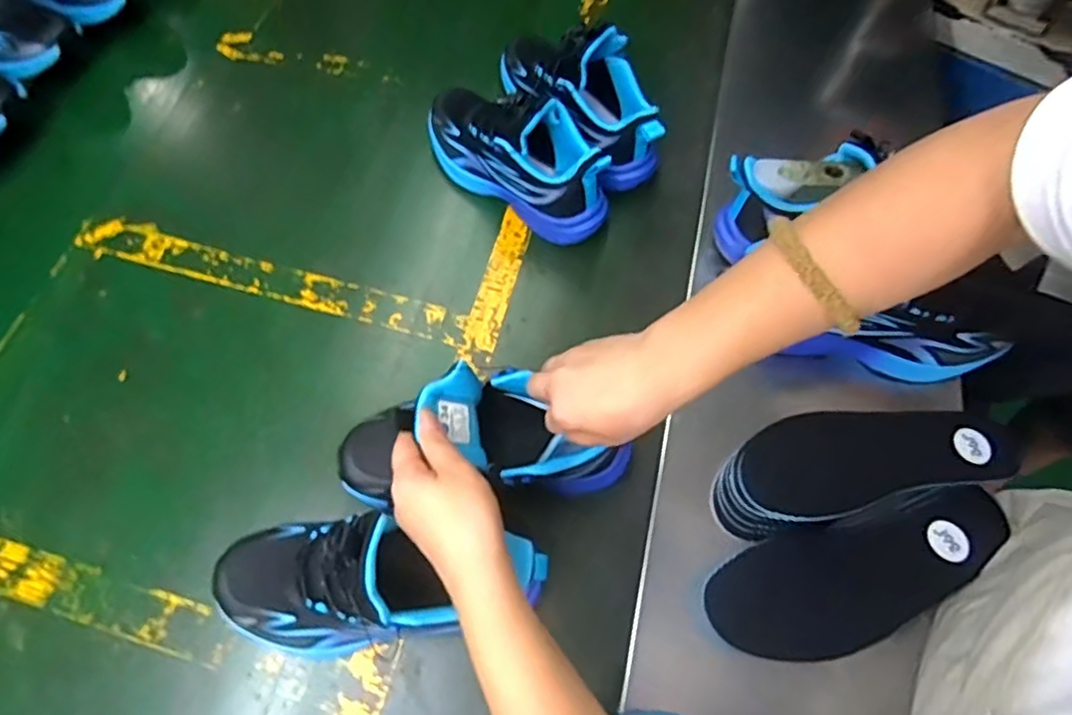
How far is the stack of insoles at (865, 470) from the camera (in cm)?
48.3
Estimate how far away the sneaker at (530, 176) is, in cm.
62.2
